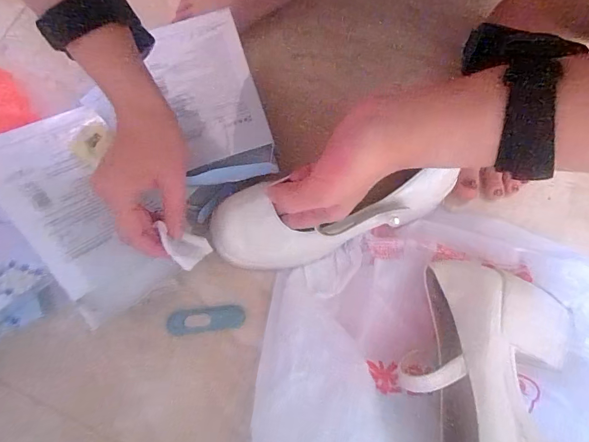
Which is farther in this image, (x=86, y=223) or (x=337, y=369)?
(x=86, y=223)

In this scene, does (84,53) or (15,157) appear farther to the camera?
(15,157)

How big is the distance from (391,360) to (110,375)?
0.930 feet

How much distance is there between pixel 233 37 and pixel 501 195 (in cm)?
33.9

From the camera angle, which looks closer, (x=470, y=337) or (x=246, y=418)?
(x=470, y=337)

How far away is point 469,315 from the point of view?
0.302 metres

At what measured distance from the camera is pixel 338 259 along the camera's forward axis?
1.256 ft

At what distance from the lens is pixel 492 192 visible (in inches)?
15.34

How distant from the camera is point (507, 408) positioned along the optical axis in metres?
0.277

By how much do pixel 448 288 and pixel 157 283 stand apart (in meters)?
0.279

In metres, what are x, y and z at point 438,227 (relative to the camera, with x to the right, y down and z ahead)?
(0.150, 0.007, 0.375)

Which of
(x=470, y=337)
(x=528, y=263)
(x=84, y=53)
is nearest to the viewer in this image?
(x=84, y=53)

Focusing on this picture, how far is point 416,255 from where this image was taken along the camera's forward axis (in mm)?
360

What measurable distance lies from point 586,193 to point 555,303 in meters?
0.160

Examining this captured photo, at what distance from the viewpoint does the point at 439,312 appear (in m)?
0.341

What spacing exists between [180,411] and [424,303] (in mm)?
269

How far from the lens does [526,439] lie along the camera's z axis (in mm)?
270

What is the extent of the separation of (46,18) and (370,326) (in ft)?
1.155

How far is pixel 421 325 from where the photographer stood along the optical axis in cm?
34.6

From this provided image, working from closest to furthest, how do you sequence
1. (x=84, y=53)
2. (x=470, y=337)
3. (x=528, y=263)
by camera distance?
(x=84, y=53) → (x=470, y=337) → (x=528, y=263)

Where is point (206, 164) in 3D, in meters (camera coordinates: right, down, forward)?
(-0.086, -0.055, 0.351)

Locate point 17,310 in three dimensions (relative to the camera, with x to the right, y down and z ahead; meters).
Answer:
(-0.265, 0.085, 0.345)

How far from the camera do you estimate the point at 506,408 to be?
0.908 feet
